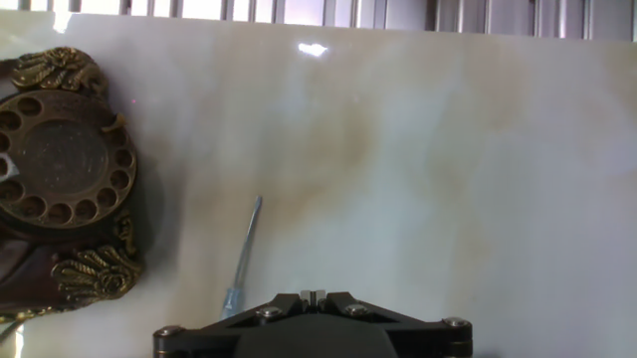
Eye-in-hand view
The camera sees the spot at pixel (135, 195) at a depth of 345 mm.
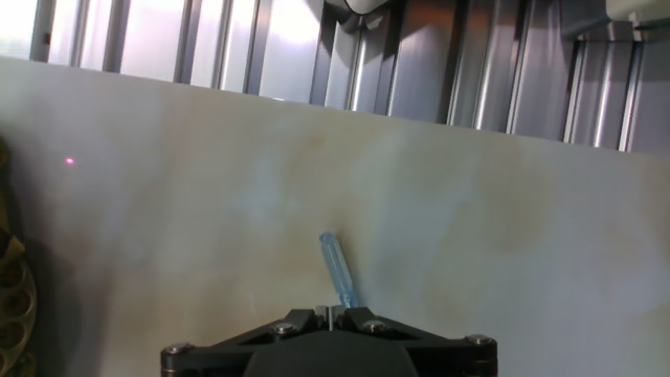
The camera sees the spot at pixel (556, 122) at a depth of 303 mm.
